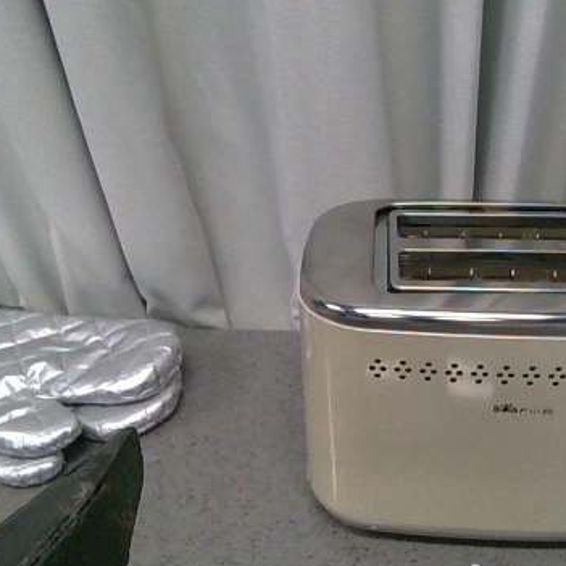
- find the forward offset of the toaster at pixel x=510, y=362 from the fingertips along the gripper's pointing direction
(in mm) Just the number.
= 195
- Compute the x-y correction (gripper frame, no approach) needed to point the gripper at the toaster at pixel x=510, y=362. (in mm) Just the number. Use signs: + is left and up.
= (-78, -123)
